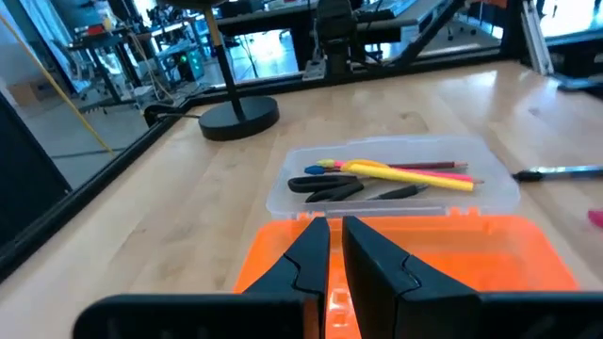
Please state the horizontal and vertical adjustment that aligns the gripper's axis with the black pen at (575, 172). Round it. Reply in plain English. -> You'd move 25 cm to the right and 5 cm down.
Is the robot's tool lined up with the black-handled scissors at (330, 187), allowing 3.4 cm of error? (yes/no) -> No
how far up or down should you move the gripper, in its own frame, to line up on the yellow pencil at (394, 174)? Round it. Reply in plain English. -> It's 6 cm down in the gripper's frame.
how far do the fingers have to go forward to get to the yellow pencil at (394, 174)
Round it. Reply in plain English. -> 21 cm ahead.
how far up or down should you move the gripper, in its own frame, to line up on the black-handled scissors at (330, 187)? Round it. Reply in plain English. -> The gripper should go 7 cm down.
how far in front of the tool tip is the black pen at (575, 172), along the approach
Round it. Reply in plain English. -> 18 cm or so.
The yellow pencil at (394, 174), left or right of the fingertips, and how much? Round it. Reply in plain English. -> About 8 cm to the right.
